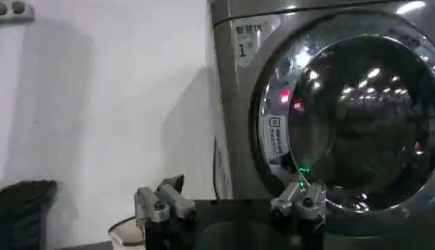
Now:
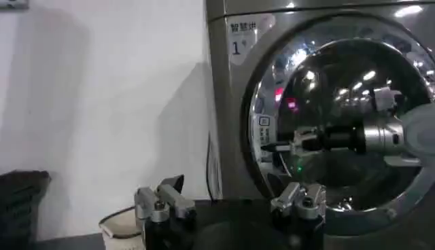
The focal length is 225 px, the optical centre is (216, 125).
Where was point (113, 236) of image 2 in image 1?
[123, 243]
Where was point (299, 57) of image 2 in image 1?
[305, 57]
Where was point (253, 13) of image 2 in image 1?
[259, 15]
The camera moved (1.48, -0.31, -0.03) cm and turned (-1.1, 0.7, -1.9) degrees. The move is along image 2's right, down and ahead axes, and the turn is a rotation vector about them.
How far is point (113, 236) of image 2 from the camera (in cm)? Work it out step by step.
In image 1: (123, 243)
Lens distortion: small
Without the rotation = (123, 243) rotated by (1.1, -0.7, 1.9) degrees = (117, 235)
Parallax in x = 117 - 113 = 4 px, too small to triangulate
Depth ≈ 85.6 cm
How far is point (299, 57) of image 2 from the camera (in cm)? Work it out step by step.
In image 1: (305, 57)
Lens distortion: small
Without the rotation = (305, 57) rotated by (1.1, -0.7, 1.9) degrees = (305, 56)
Parallax in x = 305 - 299 = 6 px, too small to triangulate
Depth ≈ 55.9 cm
